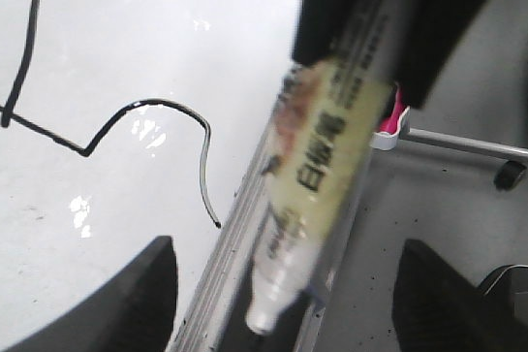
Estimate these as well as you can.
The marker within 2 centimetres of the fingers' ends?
No

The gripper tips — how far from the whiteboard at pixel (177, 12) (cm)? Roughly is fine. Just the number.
17

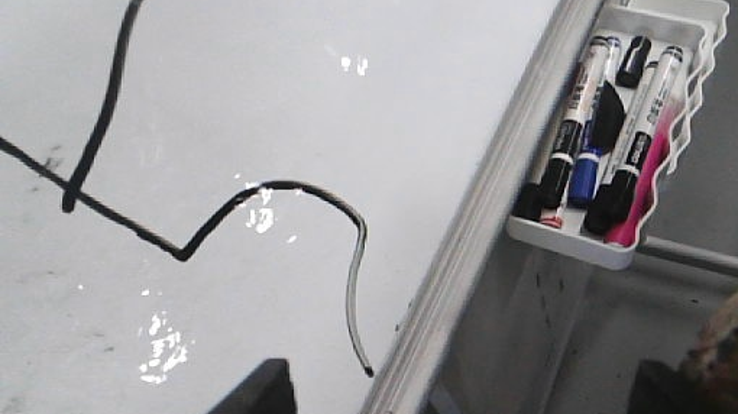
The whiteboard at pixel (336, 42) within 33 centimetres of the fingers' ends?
Yes

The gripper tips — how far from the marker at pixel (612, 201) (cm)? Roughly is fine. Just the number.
35

